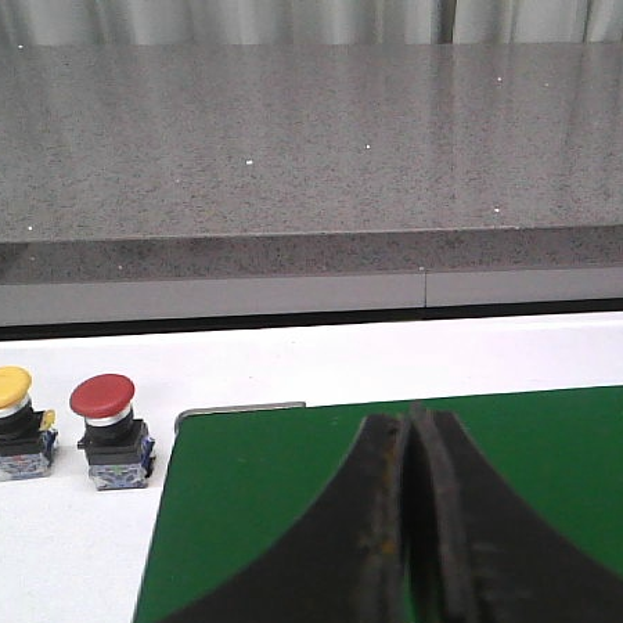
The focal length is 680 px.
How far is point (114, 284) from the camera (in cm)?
58.2
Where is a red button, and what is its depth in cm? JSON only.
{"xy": [104, 395], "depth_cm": 42.9}
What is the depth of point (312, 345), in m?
0.595
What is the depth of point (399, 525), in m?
0.094
